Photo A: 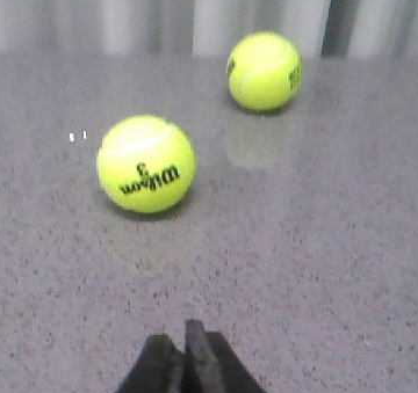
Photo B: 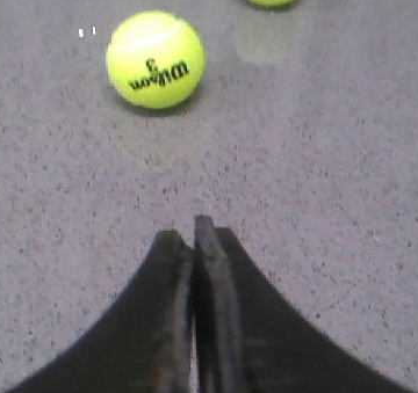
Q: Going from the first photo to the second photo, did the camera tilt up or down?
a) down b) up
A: a)
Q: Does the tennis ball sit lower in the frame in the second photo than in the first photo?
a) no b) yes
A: a)
